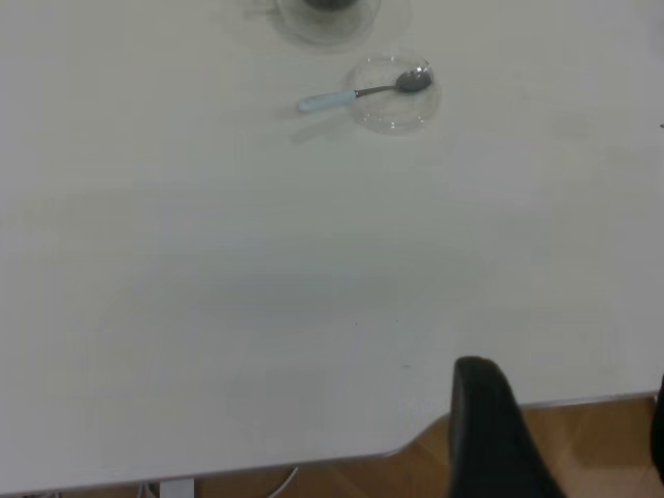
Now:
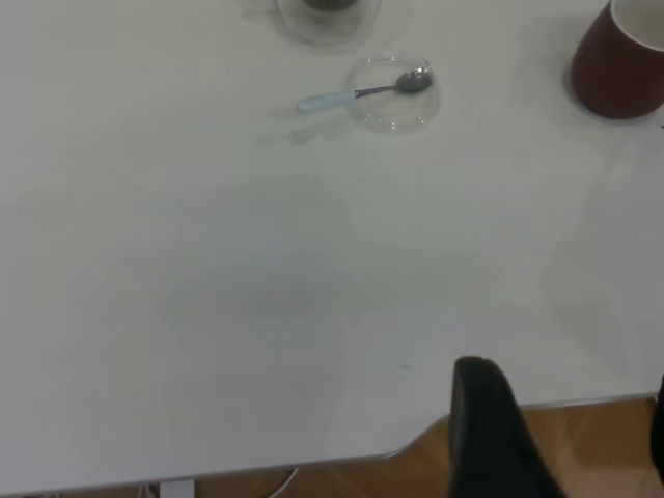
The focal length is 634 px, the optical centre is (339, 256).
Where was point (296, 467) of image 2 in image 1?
[295, 466]
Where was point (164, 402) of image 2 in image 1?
[164, 400]
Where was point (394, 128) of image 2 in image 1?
[394, 127]
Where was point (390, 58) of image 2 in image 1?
[390, 58]
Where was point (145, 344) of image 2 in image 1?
[145, 344]
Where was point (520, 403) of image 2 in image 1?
[519, 402]
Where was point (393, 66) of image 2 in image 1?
[393, 66]
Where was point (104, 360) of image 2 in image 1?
[104, 359]
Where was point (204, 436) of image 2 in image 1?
[204, 435]
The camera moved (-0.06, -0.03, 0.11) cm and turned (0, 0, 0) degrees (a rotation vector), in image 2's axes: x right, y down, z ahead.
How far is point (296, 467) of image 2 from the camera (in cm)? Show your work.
Same point in image 1: (295, 466)
Lens distortion: small
Corrected for the turn = (295, 466) rotated by (0, 0, 0) degrees = (295, 466)
Parallax in x = 295 - 296 = -1 px, too small to triangulate
Depth by eye ≈ 45.0 cm
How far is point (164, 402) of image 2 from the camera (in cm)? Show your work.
Same point in image 1: (164, 400)
Lens distortion: small
Corrected for the turn = (164, 400) rotated by (0, 0, 0) degrees = (164, 400)
Parallax in y = 400 - 402 = -2 px, too small to triangulate
Depth by eye ≈ 45.8 cm
